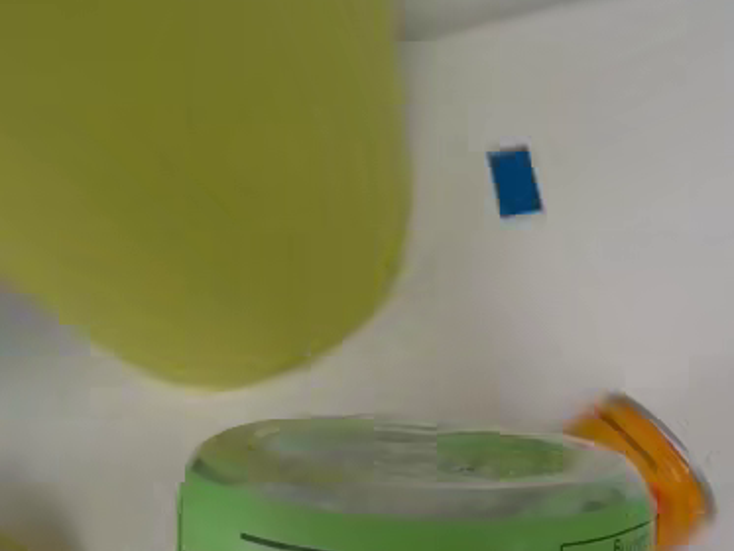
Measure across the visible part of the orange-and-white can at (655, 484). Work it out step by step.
Actual size ≈ 4.9 cm
Edges: (600, 404), (692, 537)
Apparent size = √((692 − 600)² + (537 − 404)²) = 162 px
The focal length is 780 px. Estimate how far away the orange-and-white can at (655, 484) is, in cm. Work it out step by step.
Depth = focal length × actual size / apparent size = 780 × 4.9 / 162 = 23.6 cm
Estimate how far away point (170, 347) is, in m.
0.280
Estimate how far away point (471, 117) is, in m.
0.366
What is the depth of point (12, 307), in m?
0.356
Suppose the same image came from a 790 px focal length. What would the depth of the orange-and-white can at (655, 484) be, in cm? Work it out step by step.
Depth = focal length × actual size / apparent size = 790 × 4.9 / 162 = 23.9 cm
